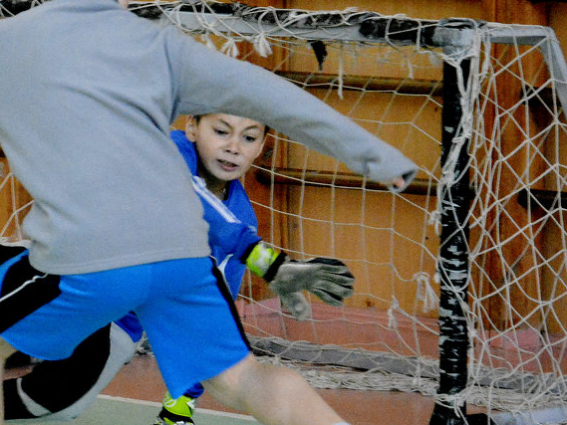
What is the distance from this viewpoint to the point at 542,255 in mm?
14989

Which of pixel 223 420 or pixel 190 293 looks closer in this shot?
pixel 190 293

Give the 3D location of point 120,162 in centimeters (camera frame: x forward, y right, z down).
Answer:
(717, -35, -11)

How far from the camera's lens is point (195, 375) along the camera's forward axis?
7.79 meters

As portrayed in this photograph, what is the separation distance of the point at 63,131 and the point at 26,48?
0.74 feet

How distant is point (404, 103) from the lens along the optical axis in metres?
15.7

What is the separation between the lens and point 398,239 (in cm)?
1593

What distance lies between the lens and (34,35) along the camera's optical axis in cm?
727

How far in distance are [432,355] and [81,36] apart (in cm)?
739

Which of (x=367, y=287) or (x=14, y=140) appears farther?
(x=367, y=287)

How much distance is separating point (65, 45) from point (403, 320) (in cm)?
838

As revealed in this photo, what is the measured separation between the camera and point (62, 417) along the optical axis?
1008cm

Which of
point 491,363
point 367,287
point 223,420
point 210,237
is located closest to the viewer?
point 210,237

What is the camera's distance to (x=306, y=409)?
7.65m

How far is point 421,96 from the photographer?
50.9 ft

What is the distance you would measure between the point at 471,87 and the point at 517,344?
2.49m

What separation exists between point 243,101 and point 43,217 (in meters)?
0.51

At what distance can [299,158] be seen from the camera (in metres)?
16.4

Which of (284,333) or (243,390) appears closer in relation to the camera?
(243,390)

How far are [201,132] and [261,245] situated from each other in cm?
84

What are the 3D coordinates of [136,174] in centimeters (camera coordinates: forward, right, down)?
(721, -32, -8)

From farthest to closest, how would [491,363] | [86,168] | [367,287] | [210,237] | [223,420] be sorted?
[367,287] → [491,363] → [223,420] → [210,237] → [86,168]

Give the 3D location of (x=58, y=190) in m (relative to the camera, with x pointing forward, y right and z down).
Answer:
(7.16, -0.49, -0.05)
